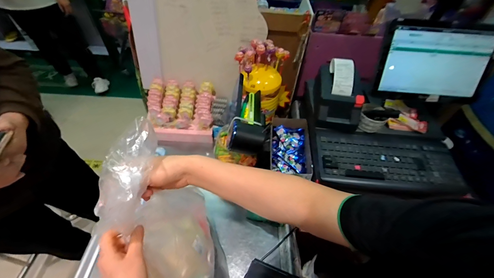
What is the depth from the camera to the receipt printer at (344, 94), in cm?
68.5
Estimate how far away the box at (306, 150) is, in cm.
75.6
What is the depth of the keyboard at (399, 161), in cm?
63.9
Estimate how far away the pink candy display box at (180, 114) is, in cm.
81.5
